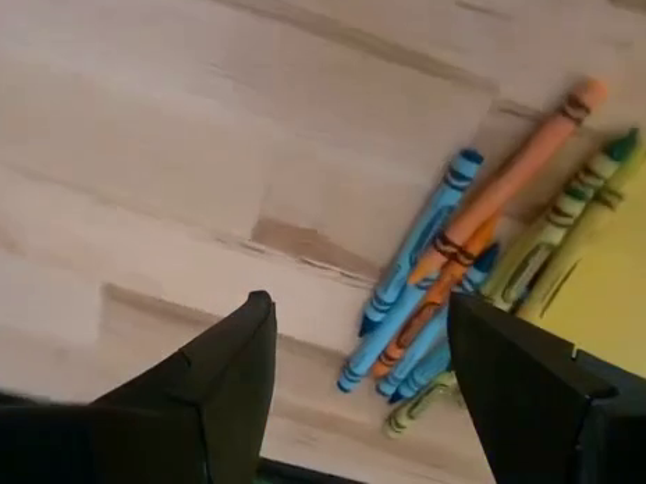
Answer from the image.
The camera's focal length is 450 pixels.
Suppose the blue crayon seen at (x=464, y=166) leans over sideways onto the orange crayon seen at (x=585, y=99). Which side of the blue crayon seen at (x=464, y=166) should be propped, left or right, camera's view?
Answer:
right
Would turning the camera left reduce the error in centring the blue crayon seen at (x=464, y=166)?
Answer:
no
